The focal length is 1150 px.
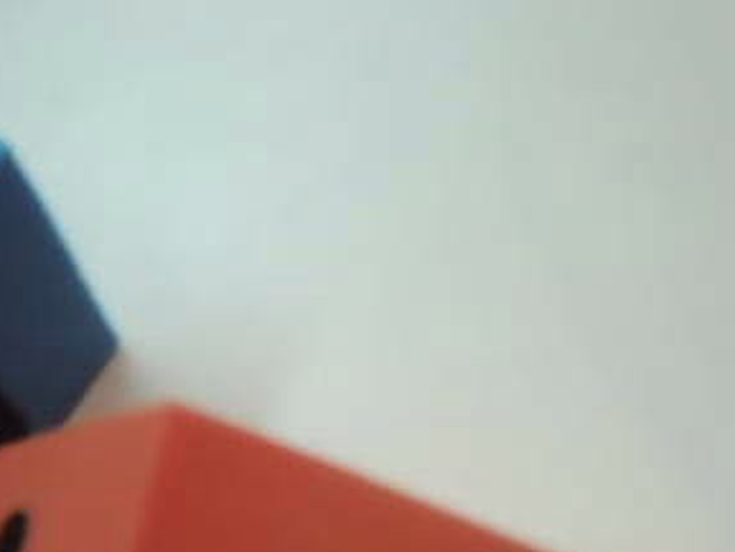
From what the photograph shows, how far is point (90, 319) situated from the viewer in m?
0.147

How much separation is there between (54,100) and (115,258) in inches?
1.18

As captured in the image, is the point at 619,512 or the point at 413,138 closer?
the point at 619,512

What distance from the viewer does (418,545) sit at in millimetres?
88

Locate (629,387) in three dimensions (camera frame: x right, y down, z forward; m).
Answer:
(0.035, 0.015, 0.156)

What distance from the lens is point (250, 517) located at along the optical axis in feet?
0.260

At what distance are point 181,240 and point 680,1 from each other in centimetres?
8.6

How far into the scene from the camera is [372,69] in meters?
0.180

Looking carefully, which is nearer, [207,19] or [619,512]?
[619,512]

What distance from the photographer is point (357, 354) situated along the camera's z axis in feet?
0.520

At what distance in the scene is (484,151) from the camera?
17.3cm

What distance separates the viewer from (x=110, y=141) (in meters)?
0.175

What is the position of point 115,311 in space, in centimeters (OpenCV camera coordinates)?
(-3.6, 0.5, 16.2)

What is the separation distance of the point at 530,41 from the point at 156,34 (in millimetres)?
58

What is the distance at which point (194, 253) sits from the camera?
16.6 cm

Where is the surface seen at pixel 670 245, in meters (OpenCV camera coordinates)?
(0.043, -0.004, 0.165)

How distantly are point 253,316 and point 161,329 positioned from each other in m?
0.013

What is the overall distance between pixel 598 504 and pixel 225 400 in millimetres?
51

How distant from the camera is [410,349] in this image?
0.521 ft

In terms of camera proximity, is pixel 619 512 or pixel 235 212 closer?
pixel 619 512

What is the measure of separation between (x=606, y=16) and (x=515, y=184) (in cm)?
3.3
